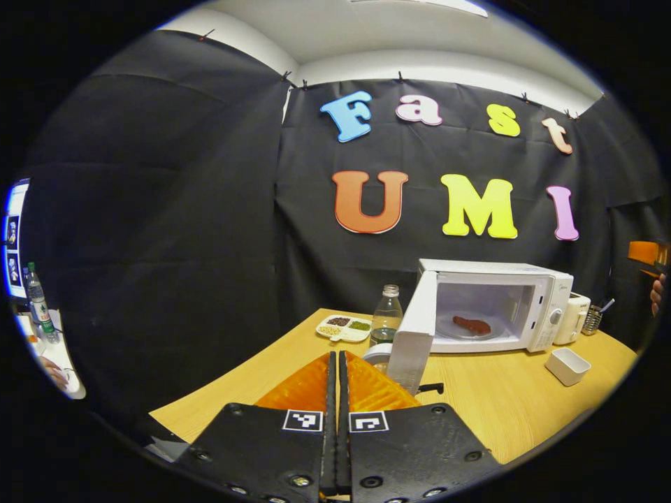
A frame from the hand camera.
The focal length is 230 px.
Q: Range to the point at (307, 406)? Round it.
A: Around 7 cm
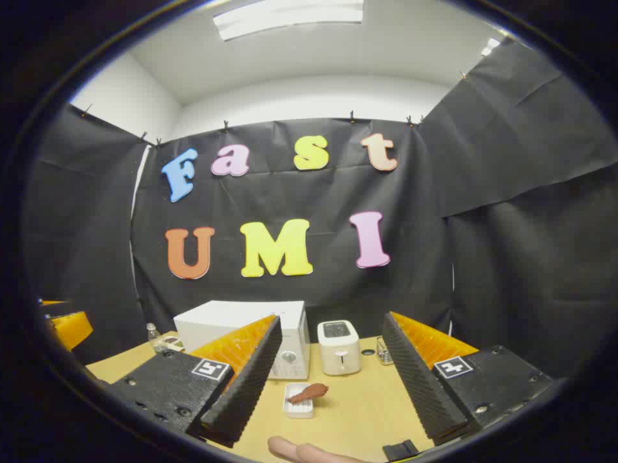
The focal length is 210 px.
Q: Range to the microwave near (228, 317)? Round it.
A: Around 60 cm
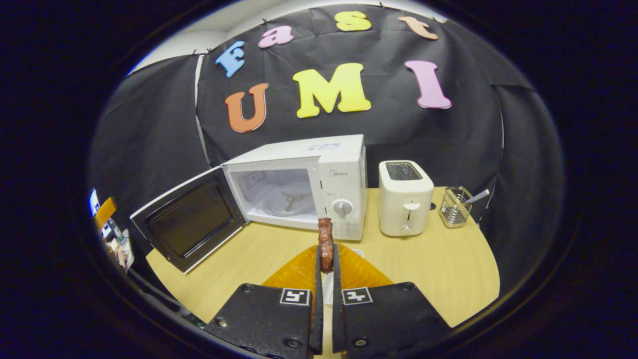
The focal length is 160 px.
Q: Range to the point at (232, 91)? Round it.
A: Around 75 cm
